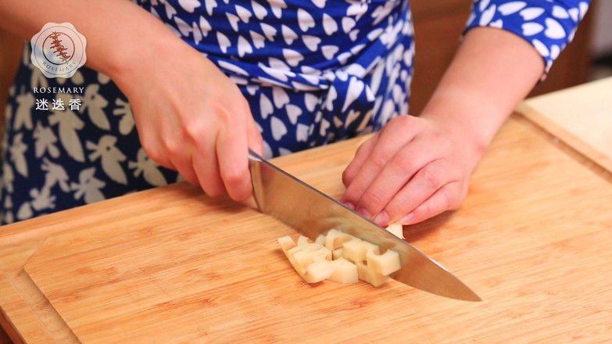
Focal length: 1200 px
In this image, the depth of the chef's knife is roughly 85.0 cm.
